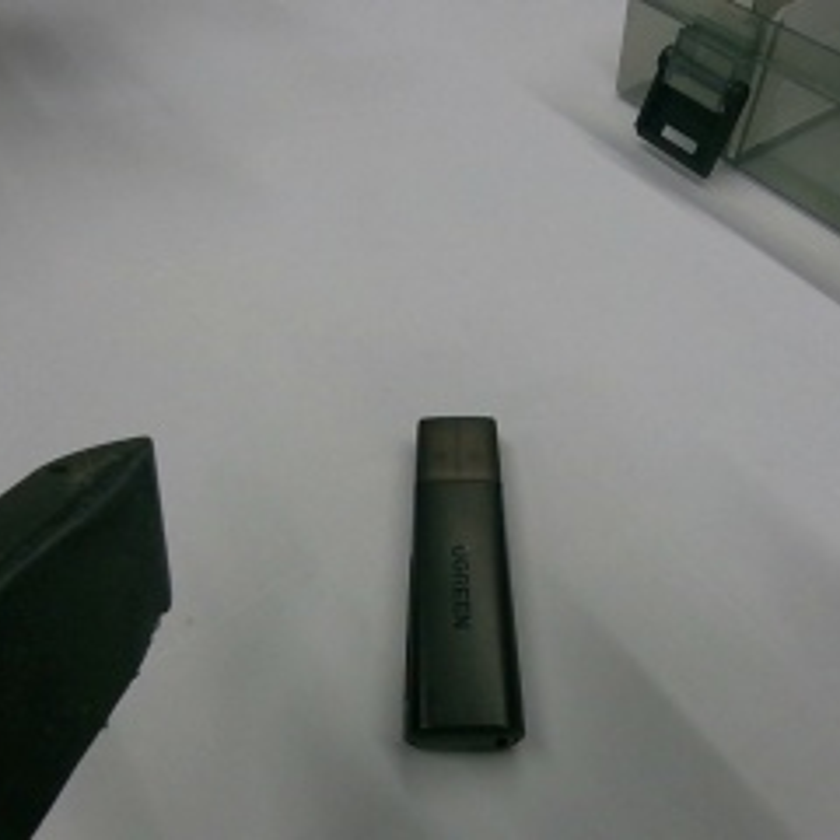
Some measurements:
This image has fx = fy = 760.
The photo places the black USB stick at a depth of 12 cm.
